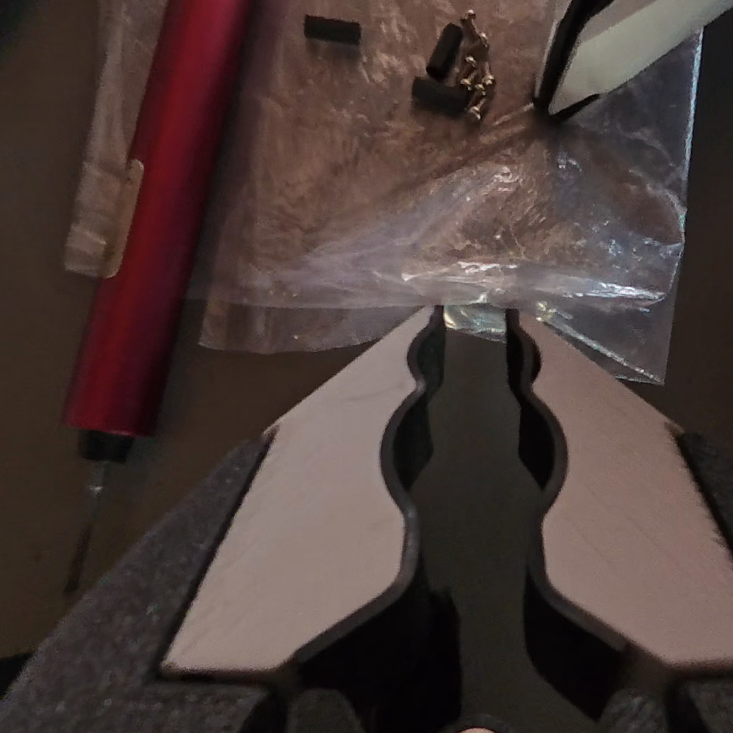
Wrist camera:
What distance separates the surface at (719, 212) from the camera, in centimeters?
16.1
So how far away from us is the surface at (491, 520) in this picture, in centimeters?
15.7
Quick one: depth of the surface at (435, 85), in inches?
6.8
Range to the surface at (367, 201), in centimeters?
17.5
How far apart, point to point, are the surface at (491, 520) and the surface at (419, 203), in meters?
0.090
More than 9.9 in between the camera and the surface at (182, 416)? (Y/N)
N
